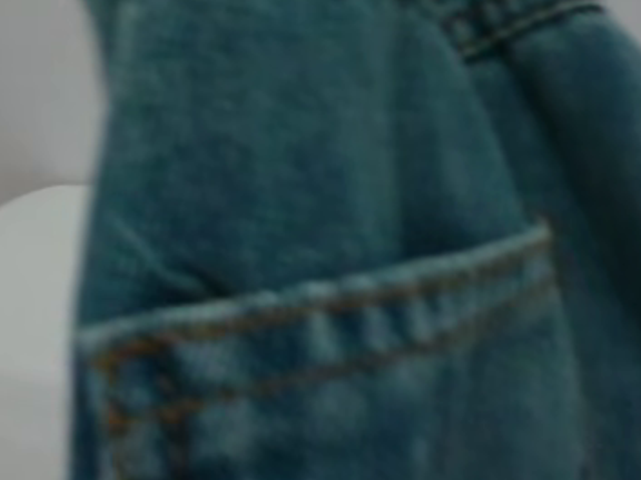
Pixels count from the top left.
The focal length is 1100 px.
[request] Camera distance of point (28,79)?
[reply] Roughly 59.0 centimeters.
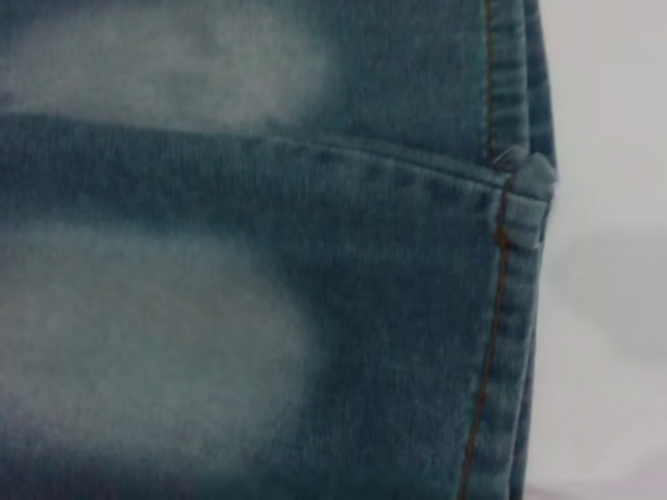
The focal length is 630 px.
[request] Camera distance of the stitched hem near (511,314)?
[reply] Roughly 23.4 centimeters.
